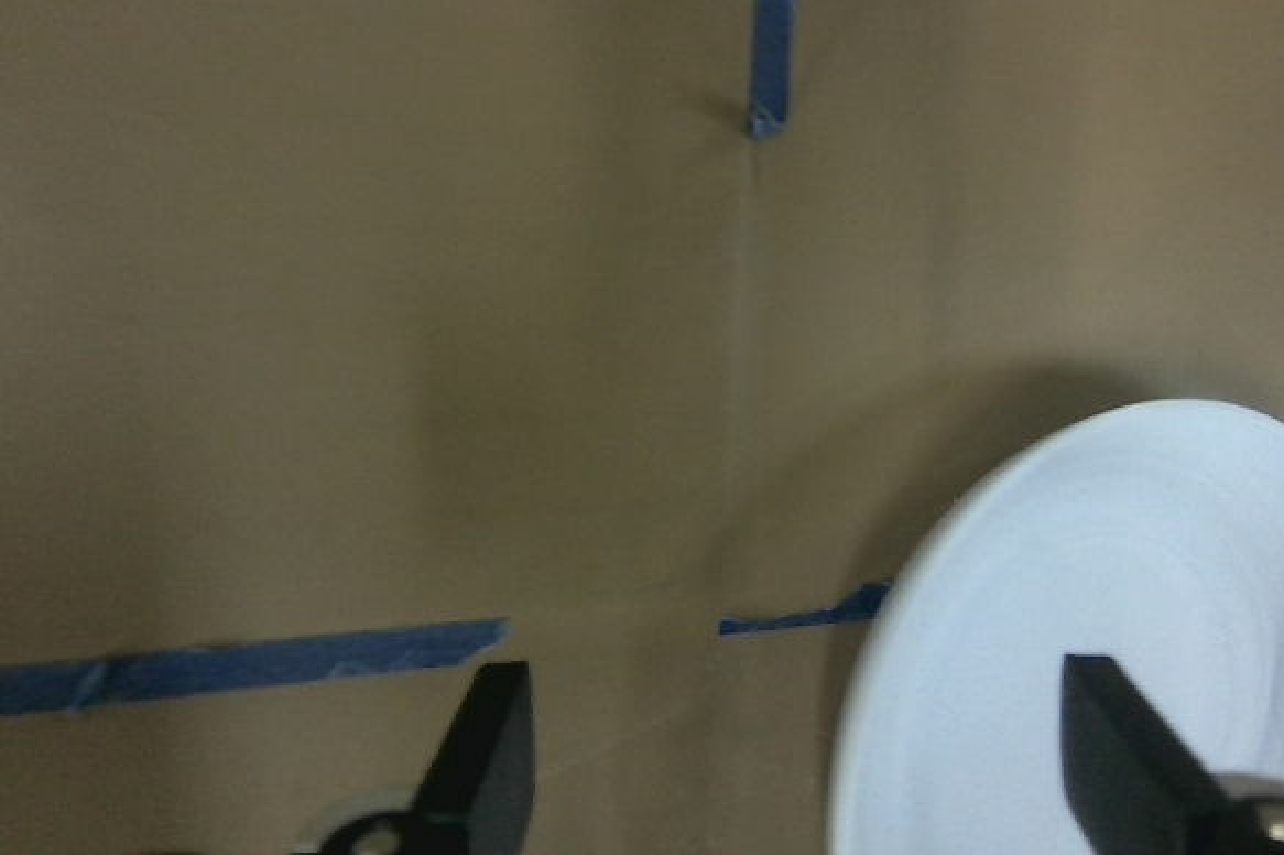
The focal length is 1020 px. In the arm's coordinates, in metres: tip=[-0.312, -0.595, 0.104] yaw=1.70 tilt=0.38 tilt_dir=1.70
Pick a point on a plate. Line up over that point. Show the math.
Plate: at (1177, 536)
Going straight down, the gripper lands at: (626, 534)
Gap right in the image ≈ 0.174 m
Gap up in the image ≈ -0.025 m
Image right, in the arm's axes = (cos(yaw), sin(yaw)) = (cos(1.70), sin(1.70)) = (-0.129, 0.992)
Image up, in the arm's axes = (-sin(yaw), cos(yaw)) = (-0.992, -0.129)
Move = gap right · image right + gap up · image up = 0.174 · (-0.129, 0.992) + (-0.025) · (-0.992, -0.129) = (0.002, 0.176) m
Goal = tip + move = (-0.312, -0.595) + (0.002, 0.176) = (-0.310, -0.419) m
Length of the move = √(0.002² + 0.176²) = 0.176 m
Lined up to begin with (within 0.02 m)? 0.176 ≥ 0.02, so no
